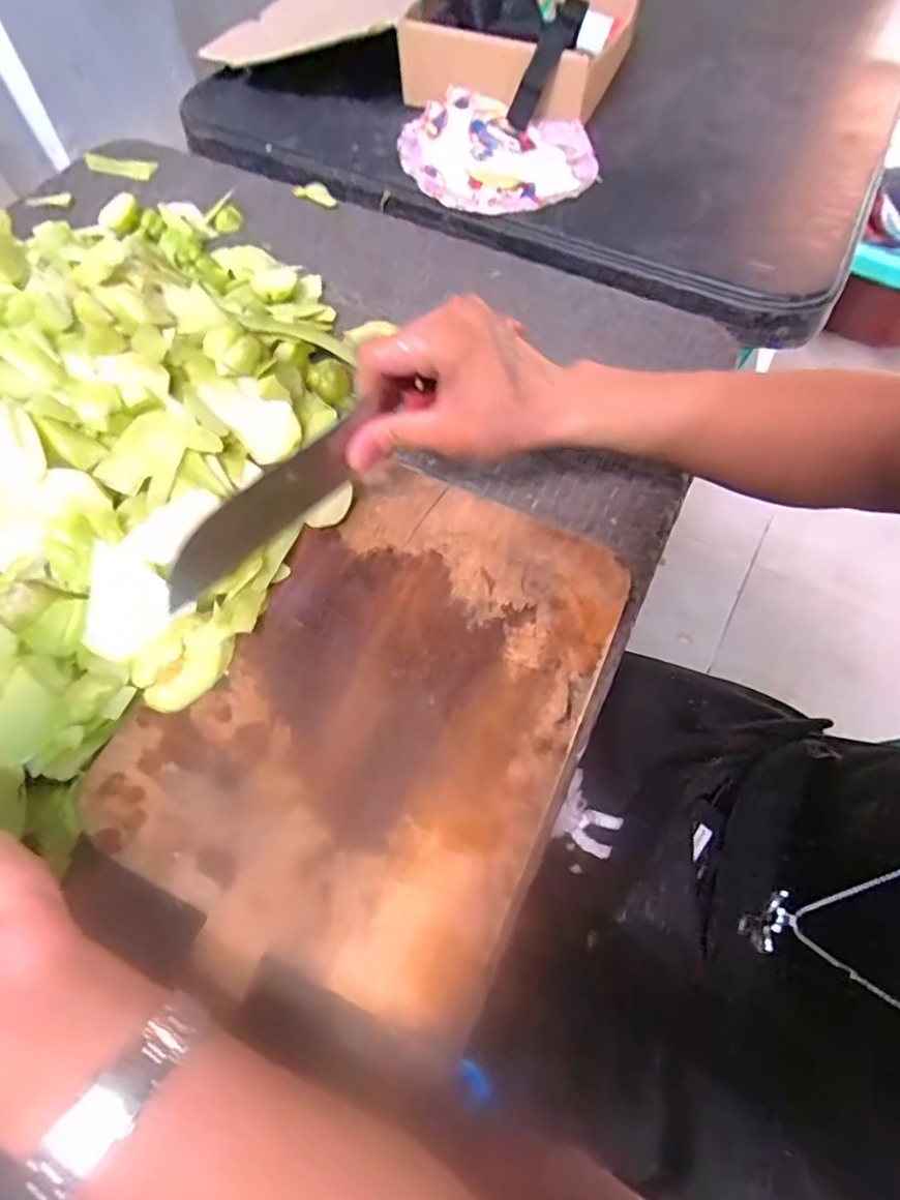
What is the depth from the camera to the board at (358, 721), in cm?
34.7
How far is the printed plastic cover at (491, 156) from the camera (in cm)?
58.9
